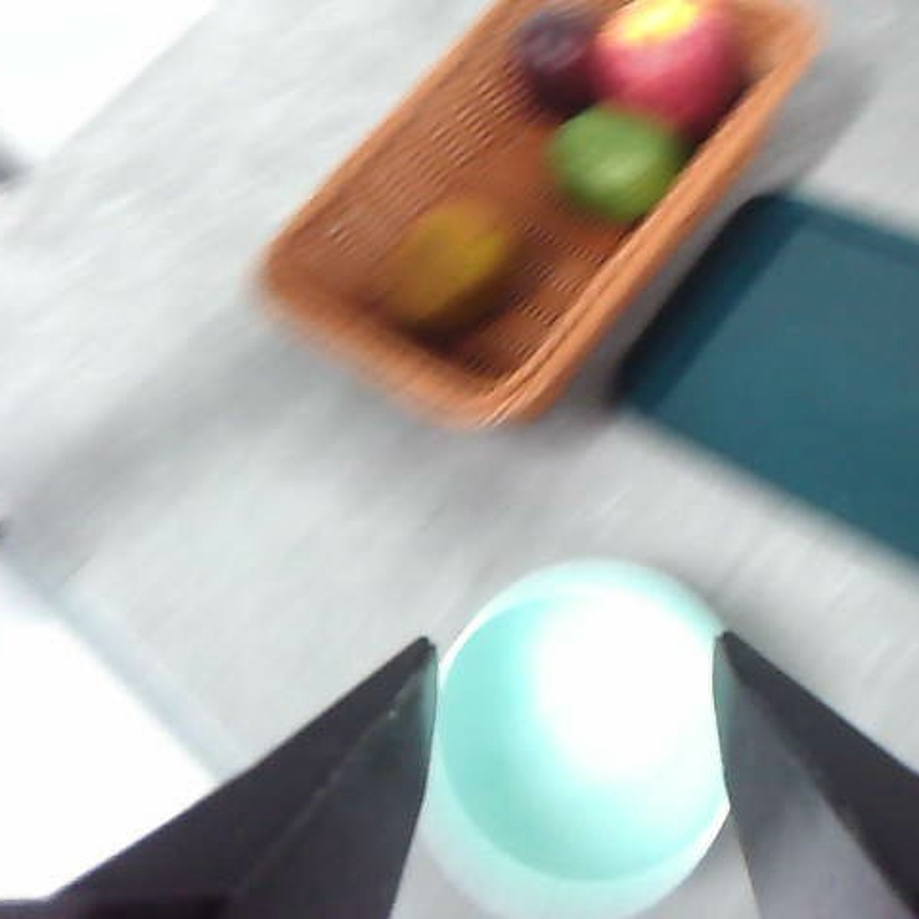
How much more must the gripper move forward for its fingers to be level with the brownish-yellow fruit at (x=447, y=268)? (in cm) 34.1 cm
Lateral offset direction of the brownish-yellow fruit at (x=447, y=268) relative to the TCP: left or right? left
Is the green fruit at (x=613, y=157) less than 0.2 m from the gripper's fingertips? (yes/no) no
